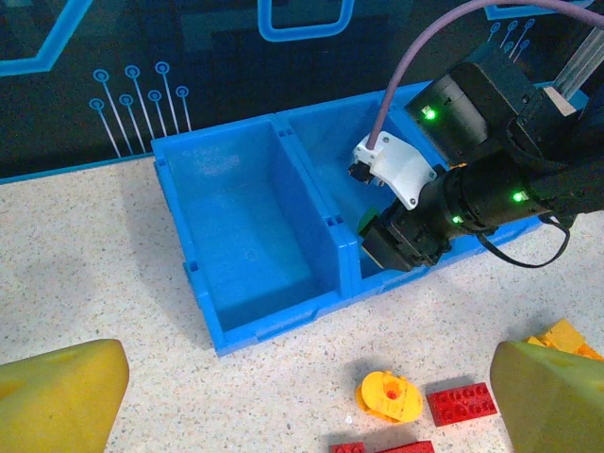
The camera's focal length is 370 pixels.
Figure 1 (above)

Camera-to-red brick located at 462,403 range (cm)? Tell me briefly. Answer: Somewhere near 38.3 centimeters.
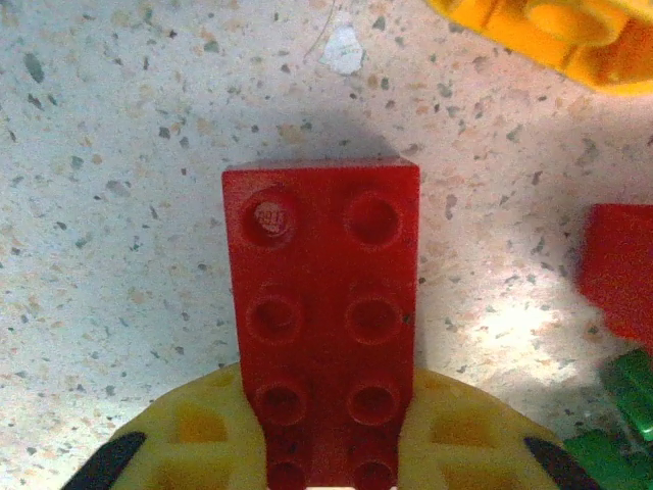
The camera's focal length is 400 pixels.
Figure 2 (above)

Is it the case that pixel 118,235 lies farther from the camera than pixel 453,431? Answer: yes
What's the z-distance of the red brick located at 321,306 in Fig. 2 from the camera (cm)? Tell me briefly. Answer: 7.4 centimeters.
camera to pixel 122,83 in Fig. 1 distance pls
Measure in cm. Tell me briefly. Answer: Looks like 46.8 centimeters.
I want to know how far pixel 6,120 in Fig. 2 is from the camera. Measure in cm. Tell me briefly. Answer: I'd estimate 8.5 centimeters.
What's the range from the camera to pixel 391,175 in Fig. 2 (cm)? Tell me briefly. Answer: It's roughly 6.6 centimeters from the lens.
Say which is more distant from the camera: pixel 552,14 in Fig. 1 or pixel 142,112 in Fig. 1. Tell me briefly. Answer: It would be pixel 552,14 in Fig. 1.
